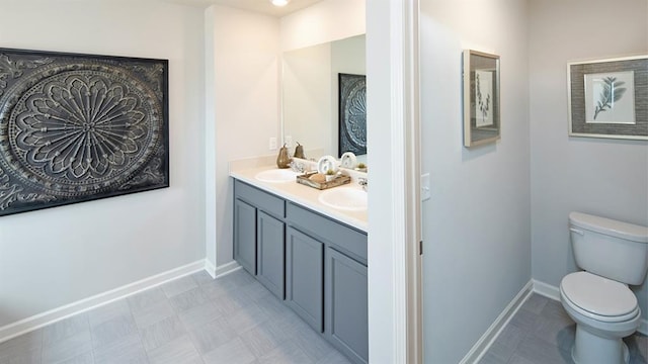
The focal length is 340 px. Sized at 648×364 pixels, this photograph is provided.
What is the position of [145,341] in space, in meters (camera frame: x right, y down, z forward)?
(-1.12, 1.00, 2.12)

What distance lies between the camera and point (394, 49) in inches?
46.8

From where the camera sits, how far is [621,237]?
193 cm

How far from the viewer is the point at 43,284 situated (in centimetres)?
227

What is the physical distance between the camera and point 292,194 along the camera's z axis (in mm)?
2168

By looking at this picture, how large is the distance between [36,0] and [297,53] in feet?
5.79

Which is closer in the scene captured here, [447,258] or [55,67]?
[447,258]

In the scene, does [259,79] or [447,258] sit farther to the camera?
[259,79]

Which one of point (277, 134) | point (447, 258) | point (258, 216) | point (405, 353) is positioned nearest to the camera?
point (405, 353)

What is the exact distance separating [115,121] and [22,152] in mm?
555

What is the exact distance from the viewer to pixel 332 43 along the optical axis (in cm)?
260

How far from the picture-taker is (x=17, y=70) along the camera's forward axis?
79.0 inches

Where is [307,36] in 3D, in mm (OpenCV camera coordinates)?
(-138, -1199, 2783)

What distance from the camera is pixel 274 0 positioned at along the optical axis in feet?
8.28

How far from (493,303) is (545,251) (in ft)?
2.51

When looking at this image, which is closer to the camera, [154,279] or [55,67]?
[55,67]

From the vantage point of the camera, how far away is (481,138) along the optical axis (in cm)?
178

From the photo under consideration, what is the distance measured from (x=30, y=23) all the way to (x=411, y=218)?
252 centimetres

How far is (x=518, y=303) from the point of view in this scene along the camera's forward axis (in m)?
2.37

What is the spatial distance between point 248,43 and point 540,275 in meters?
2.96

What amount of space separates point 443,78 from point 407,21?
451 mm

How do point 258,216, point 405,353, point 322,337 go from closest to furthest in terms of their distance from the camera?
point 405,353 → point 322,337 → point 258,216

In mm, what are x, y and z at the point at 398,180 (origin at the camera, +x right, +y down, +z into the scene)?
(272, -6, 1234)
